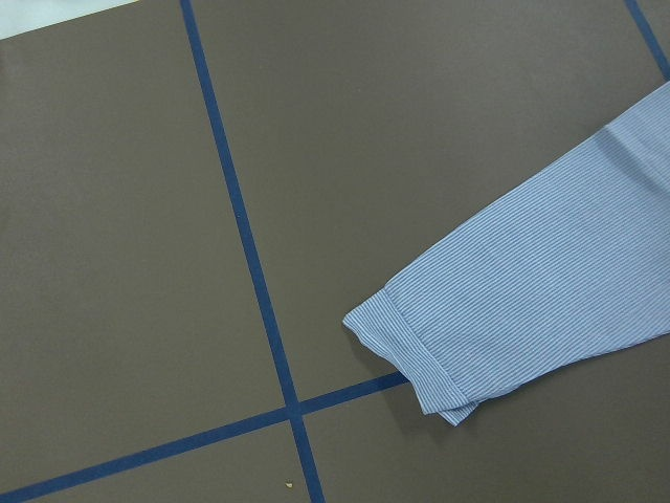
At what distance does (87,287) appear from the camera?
0.40 metres

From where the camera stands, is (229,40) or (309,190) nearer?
(309,190)

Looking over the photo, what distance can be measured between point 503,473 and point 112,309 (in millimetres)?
331

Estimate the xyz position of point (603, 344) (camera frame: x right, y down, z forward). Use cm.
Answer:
(21.0, 7.0, 38.1)

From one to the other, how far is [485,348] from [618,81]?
272 mm

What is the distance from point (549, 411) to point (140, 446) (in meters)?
0.31

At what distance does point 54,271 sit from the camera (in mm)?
404

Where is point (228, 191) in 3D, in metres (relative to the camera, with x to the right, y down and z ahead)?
(-0.091, -0.054, 0.417)

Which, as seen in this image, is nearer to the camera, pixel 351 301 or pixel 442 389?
pixel 442 389

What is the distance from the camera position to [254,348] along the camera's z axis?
387 millimetres

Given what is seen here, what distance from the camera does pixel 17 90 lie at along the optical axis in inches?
17.41

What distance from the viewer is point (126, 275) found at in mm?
402

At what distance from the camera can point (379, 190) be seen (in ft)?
1.36

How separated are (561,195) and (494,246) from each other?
74 mm

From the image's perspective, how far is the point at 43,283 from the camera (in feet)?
1.32

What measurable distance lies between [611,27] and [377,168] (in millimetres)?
258

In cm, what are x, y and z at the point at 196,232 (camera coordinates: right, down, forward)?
(-11.7, -1.9, 41.0)

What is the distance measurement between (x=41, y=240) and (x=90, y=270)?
0.05 m

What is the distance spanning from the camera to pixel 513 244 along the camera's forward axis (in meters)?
0.40

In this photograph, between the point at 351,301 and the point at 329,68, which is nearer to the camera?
the point at 351,301

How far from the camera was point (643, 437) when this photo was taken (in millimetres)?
368
